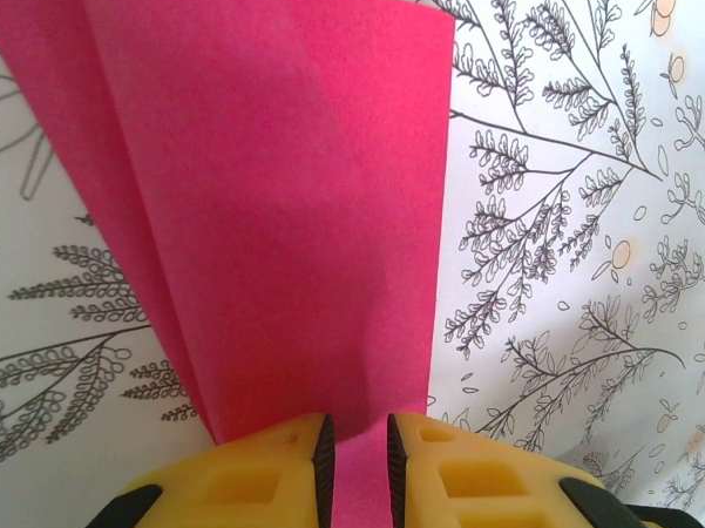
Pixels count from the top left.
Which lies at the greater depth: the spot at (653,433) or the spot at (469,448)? spot at (653,433)
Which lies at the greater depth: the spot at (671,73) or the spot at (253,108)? spot at (671,73)
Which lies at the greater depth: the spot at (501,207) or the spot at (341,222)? spot at (501,207)
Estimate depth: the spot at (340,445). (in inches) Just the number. 3.7
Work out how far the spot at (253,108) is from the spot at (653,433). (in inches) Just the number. 7.7
